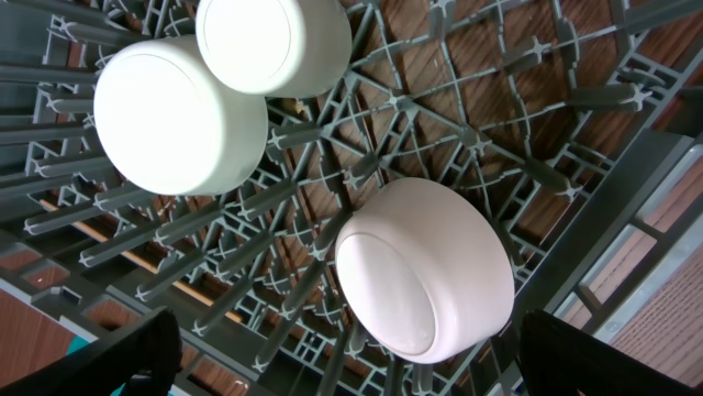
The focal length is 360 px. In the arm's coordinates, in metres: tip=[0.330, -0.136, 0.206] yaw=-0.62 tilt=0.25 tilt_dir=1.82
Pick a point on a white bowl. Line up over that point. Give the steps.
White bowl: pixel (425, 273)
Spot straight below the gripper: (390, 201)
Error right in the image ≈ 0.022 m
Error up in the image ≈ -0.027 m
Image right, in the arm's axes = (cos(yaw), sin(yaw)) = (cos(-0.62), sin(-0.62)) = (0.814, -0.581)
Image up, in the arm's axes = (-sin(yaw), cos(yaw)) = (0.581, 0.814)
Move = error right × image right + error up × image up = 0.022 × (0.814, -0.581) + (-0.027) × (0.581, 0.814) = (0.002, -0.035) m
Target = tip + move = (0.330, -0.136) + (0.002, -0.035) = (0.332, -0.171) m
Distance to move = √(0.002² + (-0.035)²) = 0.035 m
Already lined up (within 0.02 m)? 0.035 ≥ 0.02, so no
